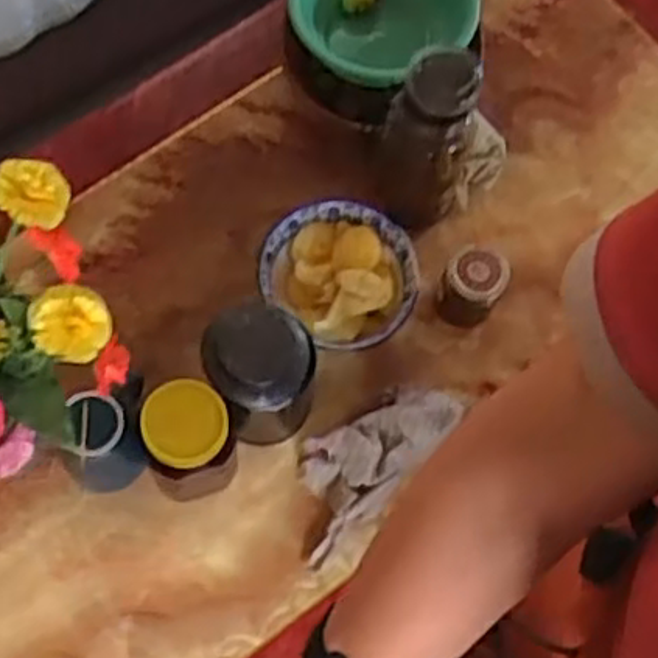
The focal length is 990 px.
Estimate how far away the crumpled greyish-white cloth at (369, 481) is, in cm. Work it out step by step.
Opposite edges: (453, 391), (308, 567)
Real size ≈ 22.1 cm
Size in the image = √((453 − 308)² + (567 − 391)²) = 228 px
Distance from the camera = focal length × real size / size in the image = 990 × 22.1 / 228 = 96.0 cm
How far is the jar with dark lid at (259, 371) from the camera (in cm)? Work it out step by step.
Opposite edges: (258, 296), (258, 445)
Real size ≈ 13.9 cm
Size in the image = 445 − 296 = 149 px
Distance from the camera = focal length × real size / size in the image = 990 × 13.9 / 149 = 92.4 cm
